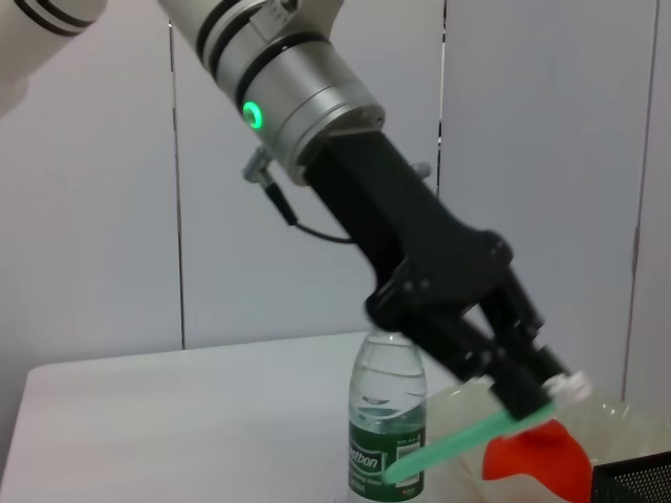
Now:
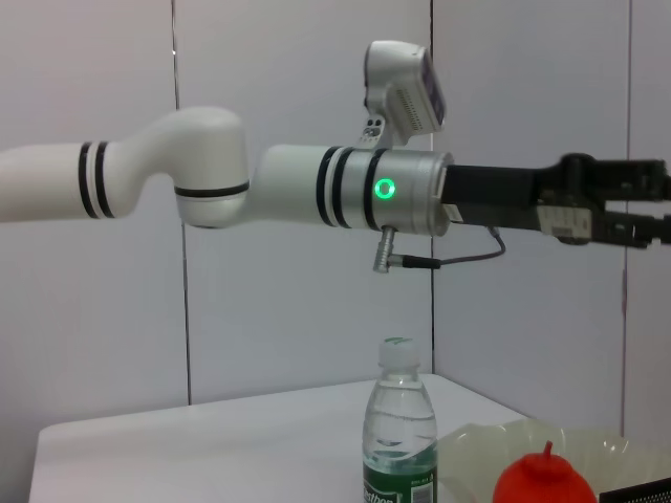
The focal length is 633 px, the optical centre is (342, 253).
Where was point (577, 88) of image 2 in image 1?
[599, 29]
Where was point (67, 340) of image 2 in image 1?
[57, 280]
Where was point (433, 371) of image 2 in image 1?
hidden
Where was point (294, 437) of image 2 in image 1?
[285, 387]
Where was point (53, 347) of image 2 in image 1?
[43, 287]
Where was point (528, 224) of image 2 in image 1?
moved
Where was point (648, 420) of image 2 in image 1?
[651, 384]
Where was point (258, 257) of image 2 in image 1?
[255, 201]
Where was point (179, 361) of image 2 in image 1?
[172, 305]
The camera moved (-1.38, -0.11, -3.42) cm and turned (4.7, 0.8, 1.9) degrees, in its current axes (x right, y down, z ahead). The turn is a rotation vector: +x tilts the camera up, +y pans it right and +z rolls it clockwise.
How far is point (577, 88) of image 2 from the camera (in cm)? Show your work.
Match in image 1: (599, 29)
Lens distortion: small
Corrected for the turn = (599, 29) rotated by (-4.7, -0.8, -1.9) degrees = (576, 79)
Parallax in y = 79 - 88 = -9 px, too small to triangulate
Depth by eye ≈ 74.3 cm
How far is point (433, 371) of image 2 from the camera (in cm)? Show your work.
Match in image 1: hidden, so can't triangulate
Depth by eye ≈ 108.1 cm
